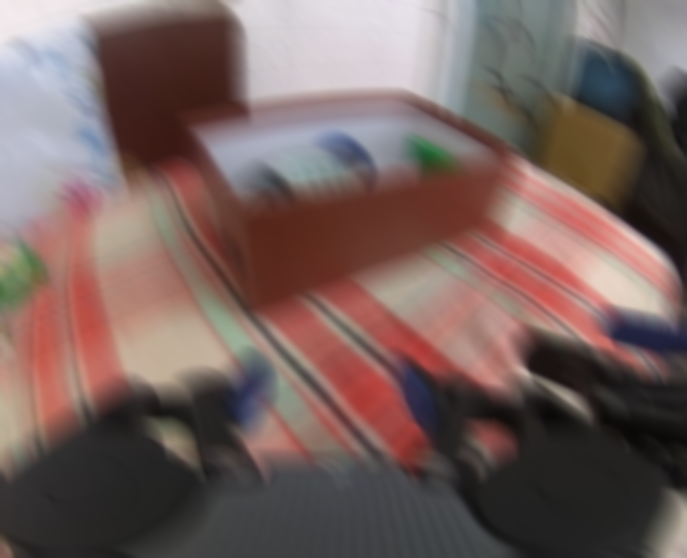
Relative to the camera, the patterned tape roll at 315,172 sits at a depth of 386 millimeters.
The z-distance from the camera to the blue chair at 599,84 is 1042 millimeters.
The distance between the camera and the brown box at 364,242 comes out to 262 millimeters.
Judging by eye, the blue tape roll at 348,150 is 388 millimeters from the camera.
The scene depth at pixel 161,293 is 269 millimeters.
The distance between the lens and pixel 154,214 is 353 millimeters.
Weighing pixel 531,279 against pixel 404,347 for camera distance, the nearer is pixel 404,347.
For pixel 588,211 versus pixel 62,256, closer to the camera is pixel 62,256.
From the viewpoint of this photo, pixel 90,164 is 359 millimeters away.
